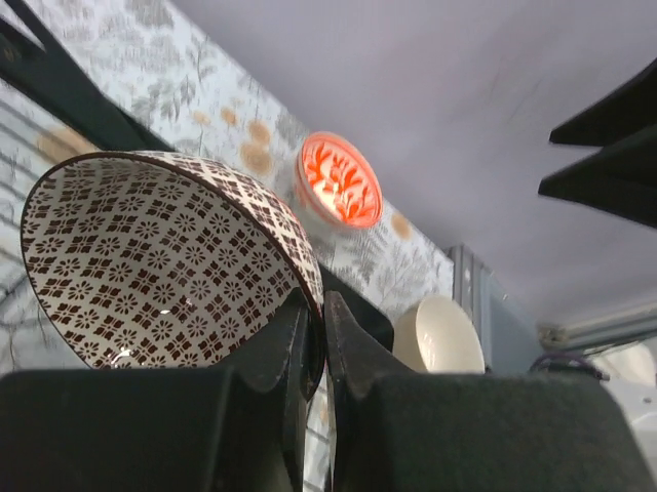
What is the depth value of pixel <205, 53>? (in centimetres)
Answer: 46.0 cm
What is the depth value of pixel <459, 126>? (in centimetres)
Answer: 51.8 cm
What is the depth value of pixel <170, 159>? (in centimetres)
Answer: 12.4 cm
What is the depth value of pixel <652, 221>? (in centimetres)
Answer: 25.3 cm
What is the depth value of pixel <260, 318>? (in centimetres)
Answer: 17.5 cm
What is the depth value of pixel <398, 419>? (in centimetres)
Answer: 3.7 cm
